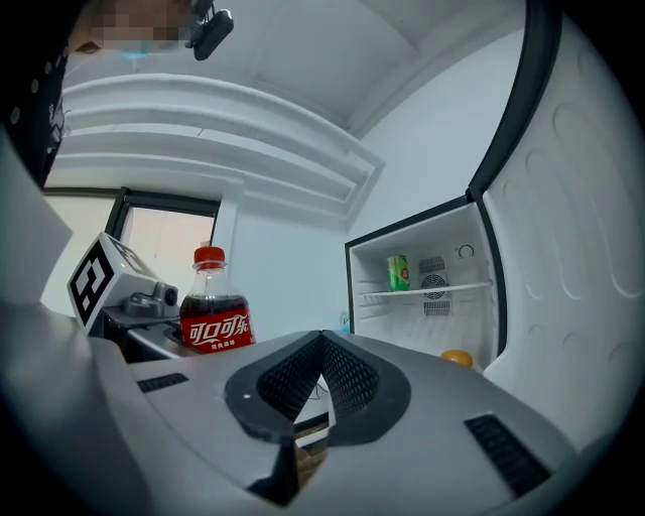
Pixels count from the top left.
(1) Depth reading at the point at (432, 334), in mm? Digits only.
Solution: 413
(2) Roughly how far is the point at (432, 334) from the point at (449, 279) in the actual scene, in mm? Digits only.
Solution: 191
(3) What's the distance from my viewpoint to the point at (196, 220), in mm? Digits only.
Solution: 875
